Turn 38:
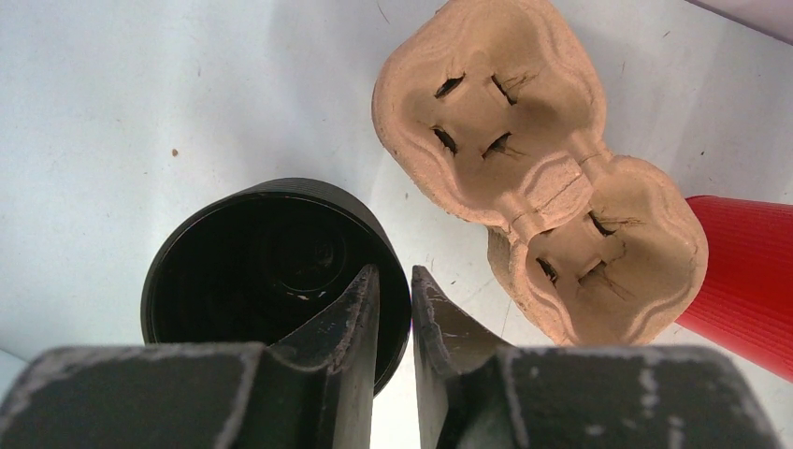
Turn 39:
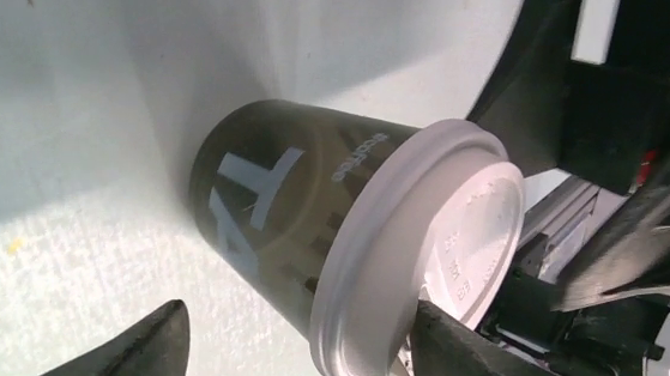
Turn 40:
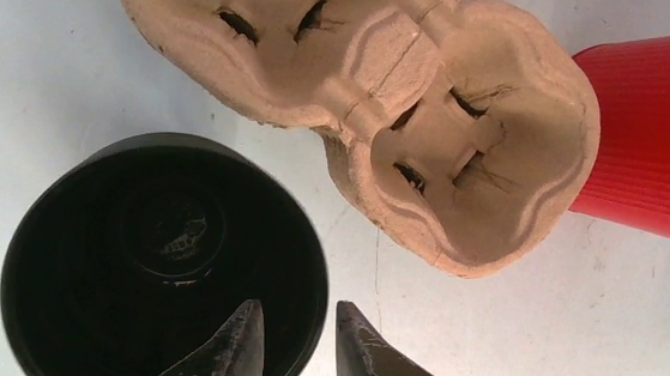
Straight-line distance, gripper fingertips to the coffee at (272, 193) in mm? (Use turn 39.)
37 millimetres
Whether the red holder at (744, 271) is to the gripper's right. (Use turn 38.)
Yes
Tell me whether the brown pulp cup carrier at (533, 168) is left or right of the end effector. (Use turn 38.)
Right
